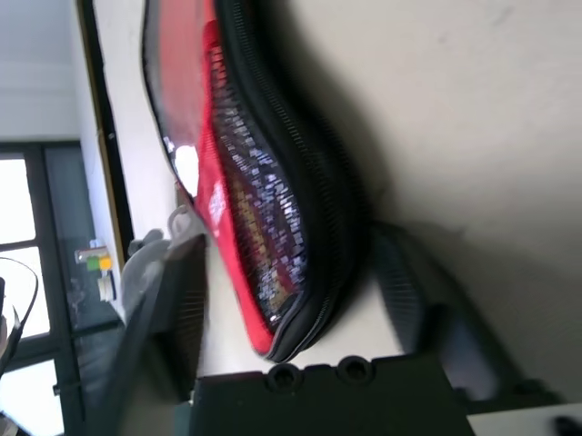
<question>What depth would a depth sensor at the camera report for the spot at <456, 405> (metres)? Leave out the unit.</question>
<answer>0.057</answer>
<question>What depth would a depth sensor at the camera report for the spot at <292, 103> (metres)? Leave out the unit.</question>
<answer>0.137</answer>
<question>What depth would a depth sensor at the camera report for the spot at <407, 254> (metres)? Leave out the unit.</question>
<answer>0.102</answer>
